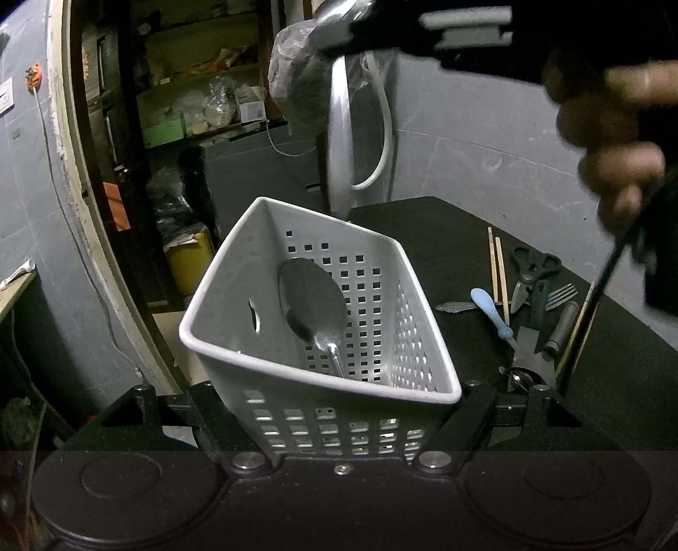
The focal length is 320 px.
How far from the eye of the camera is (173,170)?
1.53 metres

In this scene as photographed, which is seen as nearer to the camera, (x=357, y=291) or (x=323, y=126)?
(x=357, y=291)

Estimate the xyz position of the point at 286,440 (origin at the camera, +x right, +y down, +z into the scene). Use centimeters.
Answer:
(-2.0, 5.1, 10.0)

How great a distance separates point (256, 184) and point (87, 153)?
2.084 ft

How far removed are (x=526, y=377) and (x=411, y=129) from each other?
64.2 centimetres

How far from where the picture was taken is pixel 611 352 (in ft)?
0.84

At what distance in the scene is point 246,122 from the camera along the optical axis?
1666 millimetres

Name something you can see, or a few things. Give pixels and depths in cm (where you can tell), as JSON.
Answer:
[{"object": "black table", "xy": [445, 237], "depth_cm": 50.4}, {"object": "white perforated basket", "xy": [271, 373], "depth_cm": 8.0}, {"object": "large metal spoon", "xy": [313, 305]}, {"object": "fork", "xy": [559, 292], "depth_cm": 35.4}]

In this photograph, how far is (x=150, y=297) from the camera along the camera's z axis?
1.55 meters

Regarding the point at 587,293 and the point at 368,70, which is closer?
the point at 587,293

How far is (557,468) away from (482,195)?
1.929ft

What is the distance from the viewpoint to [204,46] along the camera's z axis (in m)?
1.33

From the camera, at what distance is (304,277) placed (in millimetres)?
176

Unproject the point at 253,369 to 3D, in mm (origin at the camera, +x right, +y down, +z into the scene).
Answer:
(-23, 20, 79)

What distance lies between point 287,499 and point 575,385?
30.2 cm

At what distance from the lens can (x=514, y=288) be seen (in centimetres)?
37.3

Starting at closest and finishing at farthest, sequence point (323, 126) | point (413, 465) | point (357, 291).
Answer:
point (413, 465)
point (357, 291)
point (323, 126)

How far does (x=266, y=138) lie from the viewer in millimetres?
1012
